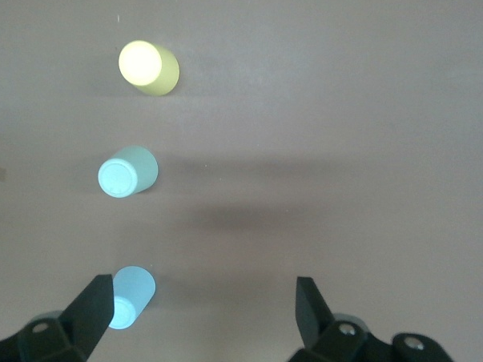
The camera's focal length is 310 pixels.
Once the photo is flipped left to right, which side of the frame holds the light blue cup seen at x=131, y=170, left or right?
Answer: right
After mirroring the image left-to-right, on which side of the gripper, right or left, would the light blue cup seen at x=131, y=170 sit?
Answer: right
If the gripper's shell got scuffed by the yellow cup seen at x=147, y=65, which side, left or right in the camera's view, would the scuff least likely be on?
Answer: right
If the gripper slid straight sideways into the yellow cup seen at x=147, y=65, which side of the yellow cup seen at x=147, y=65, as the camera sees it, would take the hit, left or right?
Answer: right
